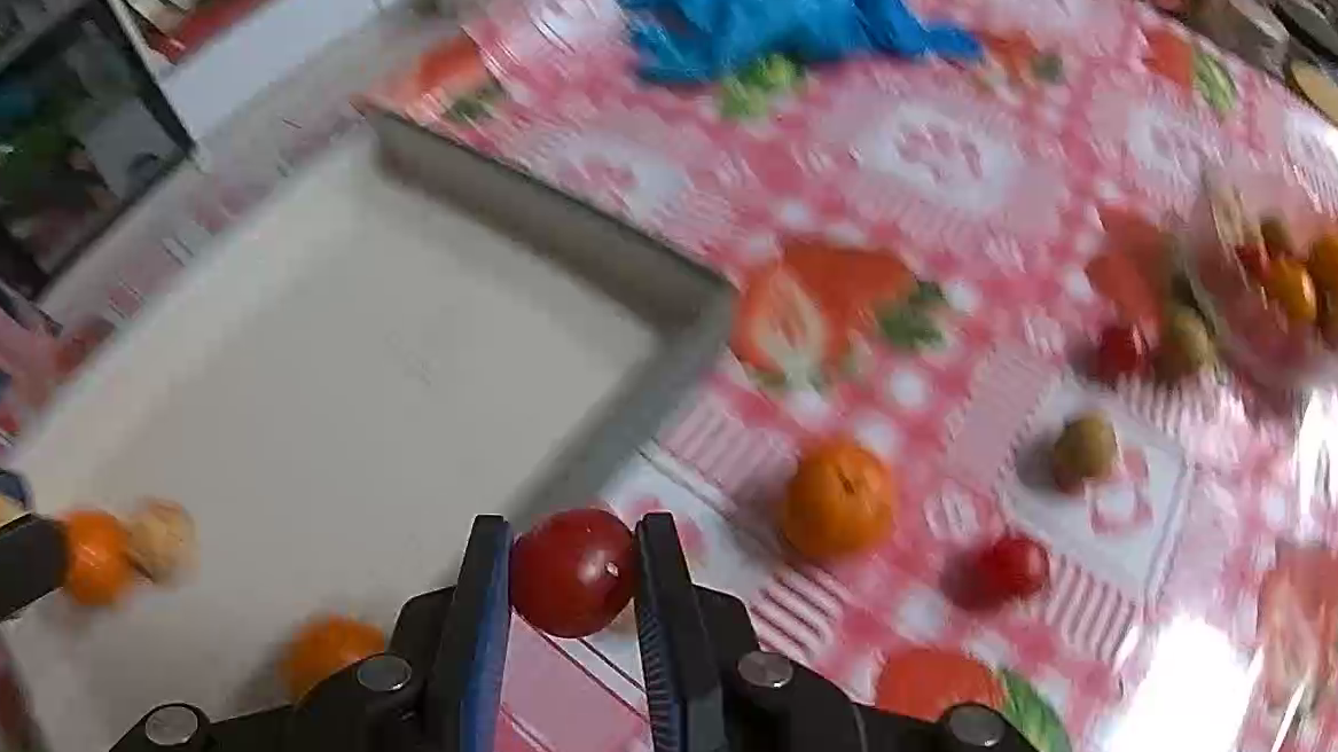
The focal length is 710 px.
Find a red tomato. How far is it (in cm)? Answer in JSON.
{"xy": [576, 571], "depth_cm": 11.9}
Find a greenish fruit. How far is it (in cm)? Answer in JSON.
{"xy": [1086, 451], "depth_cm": 18.8}
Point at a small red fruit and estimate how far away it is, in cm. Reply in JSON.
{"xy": [1011, 571], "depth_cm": 17.6}
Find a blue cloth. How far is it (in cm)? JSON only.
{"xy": [771, 1], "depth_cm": 34.0}
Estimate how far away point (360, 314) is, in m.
0.294
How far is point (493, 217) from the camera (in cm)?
31.1
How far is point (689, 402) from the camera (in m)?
0.249
